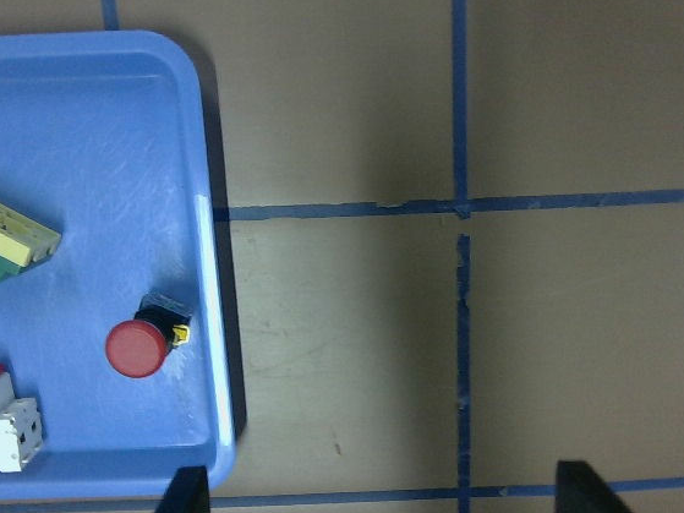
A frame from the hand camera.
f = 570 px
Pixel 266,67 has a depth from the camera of 39.8 centimetres.
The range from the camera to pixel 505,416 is 45.6 centimetres.
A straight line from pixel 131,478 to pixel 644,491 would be 41.8 centimetres long.
